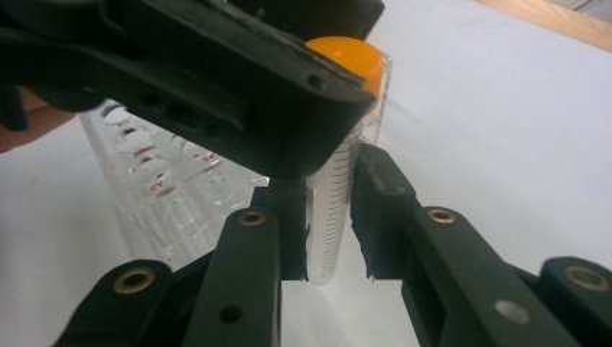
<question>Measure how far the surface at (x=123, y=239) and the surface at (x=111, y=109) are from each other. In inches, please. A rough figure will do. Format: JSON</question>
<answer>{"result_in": 3}</answer>
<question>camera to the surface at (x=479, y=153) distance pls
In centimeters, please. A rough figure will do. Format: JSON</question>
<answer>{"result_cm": 22}</answer>
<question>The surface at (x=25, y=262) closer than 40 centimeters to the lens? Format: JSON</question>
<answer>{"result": true}</answer>
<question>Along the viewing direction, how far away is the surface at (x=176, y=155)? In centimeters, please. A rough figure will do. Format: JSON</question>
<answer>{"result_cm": 14}</answer>
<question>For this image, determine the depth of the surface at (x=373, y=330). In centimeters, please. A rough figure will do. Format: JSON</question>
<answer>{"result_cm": 16}</answer>
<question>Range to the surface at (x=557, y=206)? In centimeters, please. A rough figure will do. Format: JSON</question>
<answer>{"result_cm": 19}</answer>
